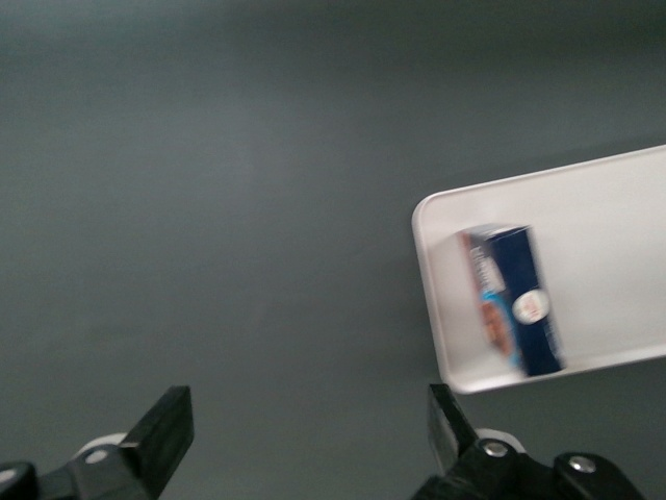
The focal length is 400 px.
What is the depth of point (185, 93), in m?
0.48
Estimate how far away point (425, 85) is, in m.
0.47
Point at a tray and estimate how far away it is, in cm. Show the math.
Pixel: (595, 214)
Endpoints: (535, 172), (574, 372)
Size in the image = √((574 − 535)² + (372 − 172)²) = 204 px
True size ≈ 24.6 cm
Depth = focal length × true size / size in the image = 400 × 24.6 / 204 = 48.2 cm
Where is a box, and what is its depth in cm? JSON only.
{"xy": [507, 273], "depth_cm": 33.9}
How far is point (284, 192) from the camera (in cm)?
48.4
